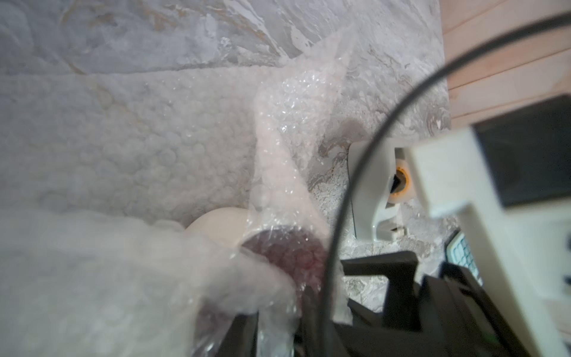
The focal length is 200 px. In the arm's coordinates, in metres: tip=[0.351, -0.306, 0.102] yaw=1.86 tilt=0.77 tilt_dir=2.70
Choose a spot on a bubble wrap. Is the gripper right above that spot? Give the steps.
Bubble wrap: at (137, 144)
Going straight down, the gripper lands at: (225, 254)
Error right in the picture ≈ -0.062 m
Error up in the picture ≈ 0.077 m
Picture right, in the arm's axes = (cos(yaw), sin(yaw)) = (cos(1.86), sin(1.86)) = (-0.285, 0.958)
Picture up, in the arm's axes = (-sin(yaw), cos(yaw)) = (-0.958, -0.285)
Move = error right × picture right + error up × picture up = -0.062 × (-0.285, 0.958) + 0.077 × (-0.958, -0.285) = (-0.056, -0.081) m
Goal = tip + move = (0.351, -0.306) + (-0.056, -0.081) = (0.295, -0.387) m
Distance to move = √((-0.056)² + (-0.081)²) = 0.098 m
Lined up (within 0.02 m)? 0.098 ≥ 0.02, so no
